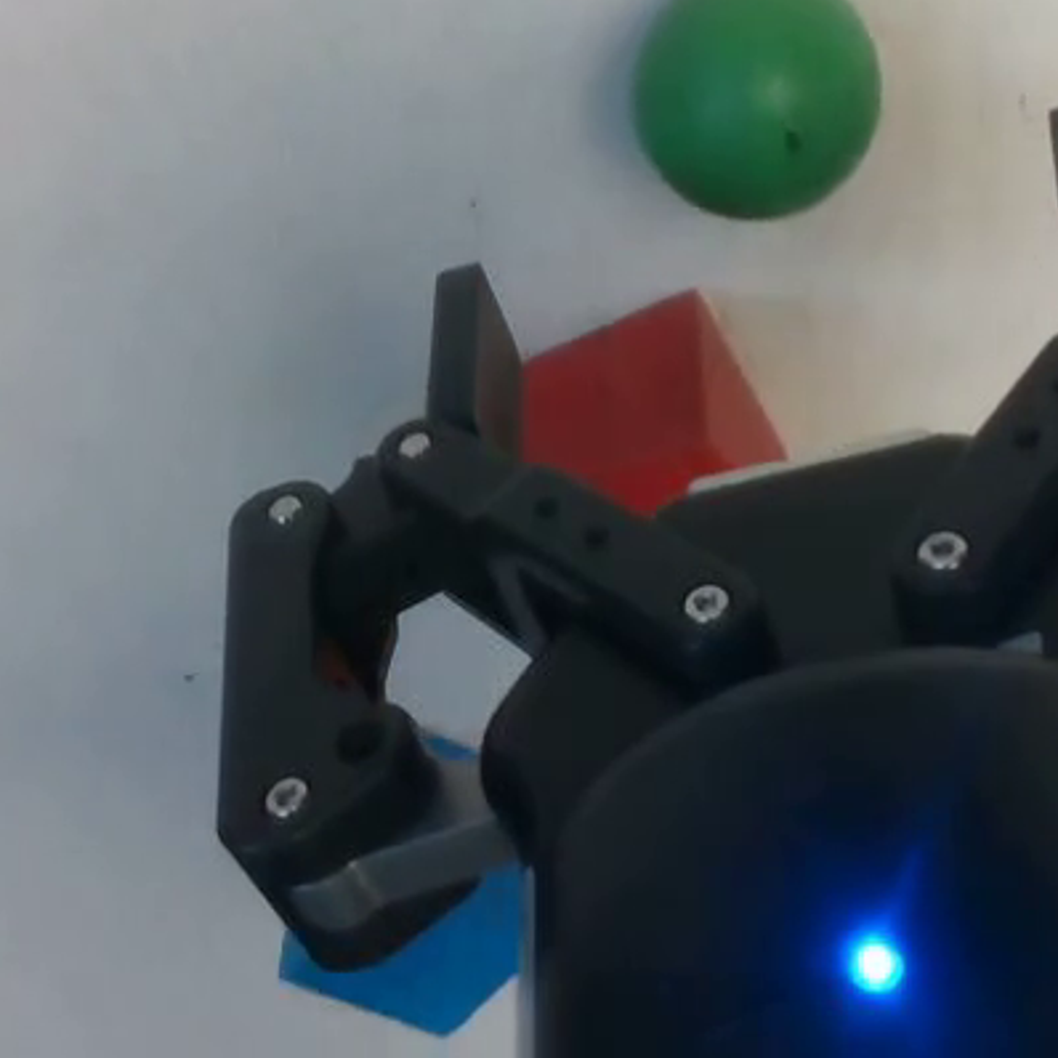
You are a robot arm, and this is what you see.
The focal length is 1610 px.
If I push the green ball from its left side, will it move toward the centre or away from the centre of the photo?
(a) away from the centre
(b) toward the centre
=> a
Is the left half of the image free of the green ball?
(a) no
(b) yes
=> b
